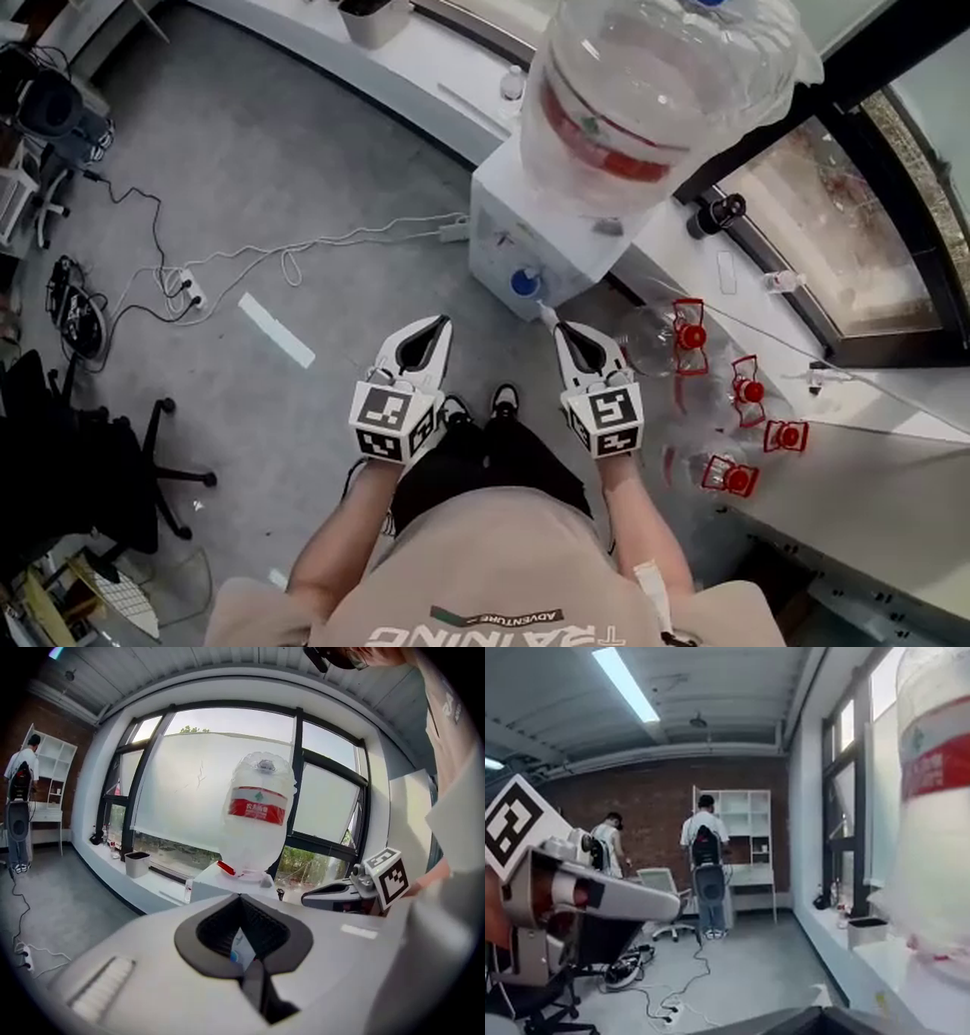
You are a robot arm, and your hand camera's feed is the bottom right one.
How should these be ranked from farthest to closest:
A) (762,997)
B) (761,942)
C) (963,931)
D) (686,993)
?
1. (761,942)
2. (686,993)
3. (762,997)
4. (963,931)

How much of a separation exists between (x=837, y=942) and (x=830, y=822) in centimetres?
148.8

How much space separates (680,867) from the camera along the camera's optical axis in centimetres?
372.3

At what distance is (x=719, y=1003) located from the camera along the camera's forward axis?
4.582ft

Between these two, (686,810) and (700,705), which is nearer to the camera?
(700,705)

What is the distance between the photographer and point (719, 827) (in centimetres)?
275.7

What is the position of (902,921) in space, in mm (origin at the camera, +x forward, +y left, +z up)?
(198, -197, -89)

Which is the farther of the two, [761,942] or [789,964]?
[761,942]

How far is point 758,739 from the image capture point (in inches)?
145.13

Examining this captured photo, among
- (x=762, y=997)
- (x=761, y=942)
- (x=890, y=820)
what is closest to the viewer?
(x=890, y=820)

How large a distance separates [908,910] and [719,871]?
7.857 feet

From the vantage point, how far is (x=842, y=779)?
2.187m

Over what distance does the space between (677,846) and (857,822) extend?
2795 mm

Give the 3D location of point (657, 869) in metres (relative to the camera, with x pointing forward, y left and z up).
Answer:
(2.829, 0.812, -0.311)

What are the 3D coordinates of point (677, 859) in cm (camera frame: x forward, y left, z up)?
(373.2, 76.2, -26.2)

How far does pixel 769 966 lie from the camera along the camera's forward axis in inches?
71.54

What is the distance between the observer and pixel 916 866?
0.186 meters

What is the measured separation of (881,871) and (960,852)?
1.428m

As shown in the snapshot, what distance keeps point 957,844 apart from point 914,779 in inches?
3.70

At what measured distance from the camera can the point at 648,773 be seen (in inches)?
151.26

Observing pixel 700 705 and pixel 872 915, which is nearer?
pixel 872 915

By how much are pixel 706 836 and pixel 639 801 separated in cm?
180.1

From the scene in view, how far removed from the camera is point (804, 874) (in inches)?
97.35
